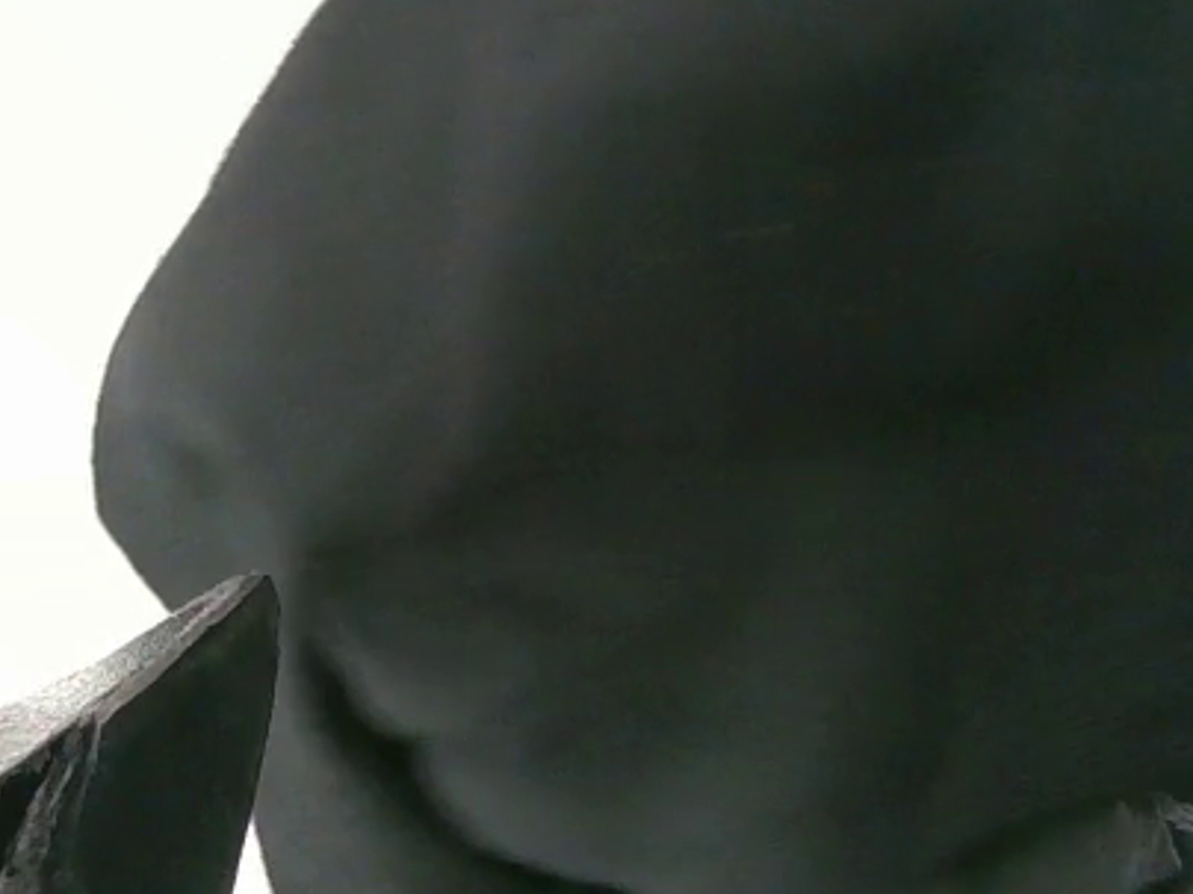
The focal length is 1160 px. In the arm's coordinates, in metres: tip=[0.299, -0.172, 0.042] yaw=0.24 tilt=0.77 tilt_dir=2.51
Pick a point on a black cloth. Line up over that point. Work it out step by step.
Black cloth: pixel (816, 337)
Where the gripper would land: (561, 606)
Error right in the picture: about 0.037 m
Error up in the picture: about 0.041 m
Picture right, in the arm's axes = (cos(yaw), sin(yaw)) = (cos(0.24), sin(0.24)) = (0.971, 0.238)
Picture up, in the arm's axes = (-sin(yaw), cos(yaw)) = (-0.238, 0.971)
Move = error right * picture right + error up * picture up = 0.037 * (0.971, 0.238) + 0.041 * (-0.238, 0.971) = (0.026, 0.049) m
New position = tip + move = (0.299, -0.172) + (0.026, 0.049) = (0.325, -0.123) m
Distance to move = sqrt(0.026^2 + 0.049^2) = 0.055 m
Lined up already (within 0.02 m)? 0.055 >= 0.02, so no
